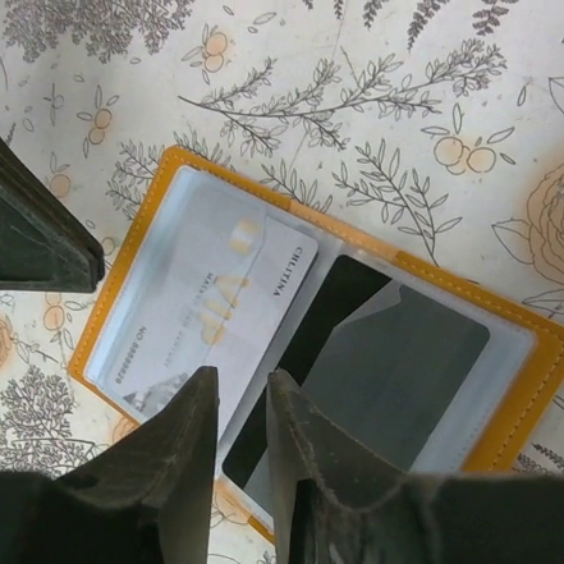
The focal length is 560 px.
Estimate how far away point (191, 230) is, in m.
0.204
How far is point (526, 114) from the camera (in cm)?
16.6
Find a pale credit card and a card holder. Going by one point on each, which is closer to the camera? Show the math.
Pale credit card: at (214, 287), depth ≈ 19.7 cm
Card holder: at (421, 358), depth ≈ 16.2 cm
Comparison: 16.2 < 19.7
Closer to the camera: card holder
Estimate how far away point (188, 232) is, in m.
0.204
